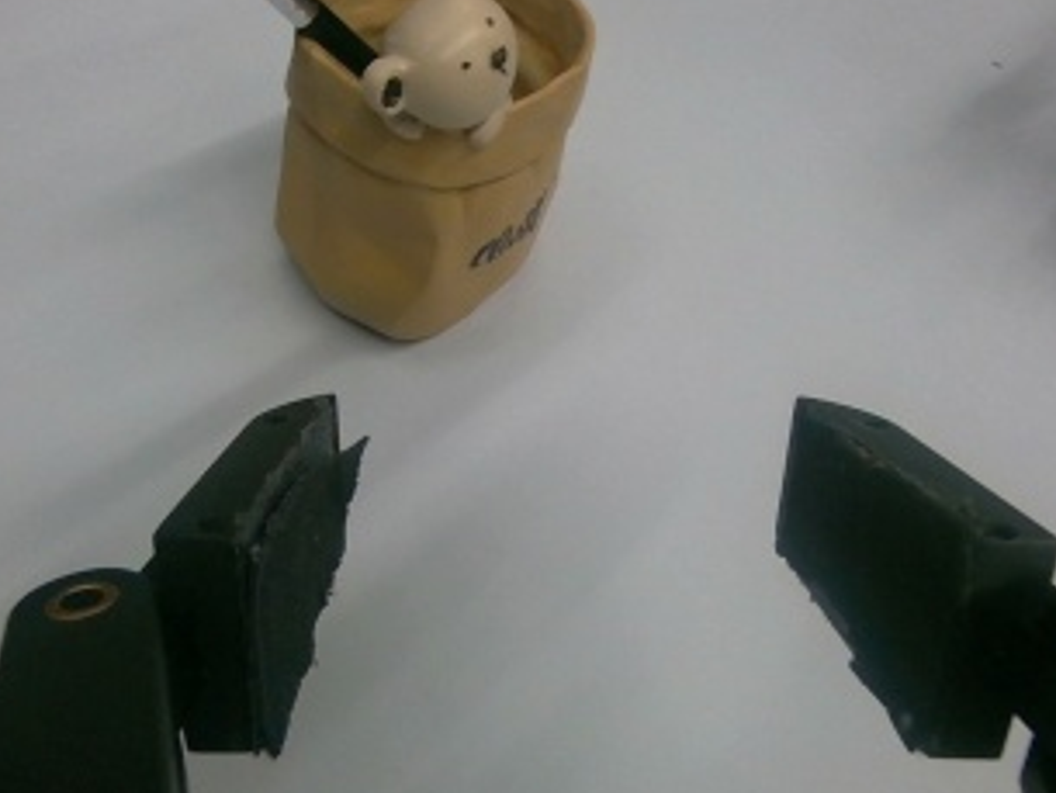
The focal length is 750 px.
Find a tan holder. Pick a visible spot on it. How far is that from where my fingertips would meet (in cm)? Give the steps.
Where the fingertips would meet: at (562, 452), depth ≈ 11.4 cm
Tan holder: at (410, 219), depth ≈ 18.2 cm
Ahead = object depth - fingertip depth = 18.2 - 11.4 = 6.8 cm
Right of the fingertips ≈ -3.1 cm
Down from the fingertips ≈ -5.2 cm
Distance = √(ahead² + right² + down²) = √(6.8² + (-3.1)² + (-5.2)²) = 9.1 cm
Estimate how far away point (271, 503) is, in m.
0.076
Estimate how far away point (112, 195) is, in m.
0.232
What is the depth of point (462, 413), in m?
0.219
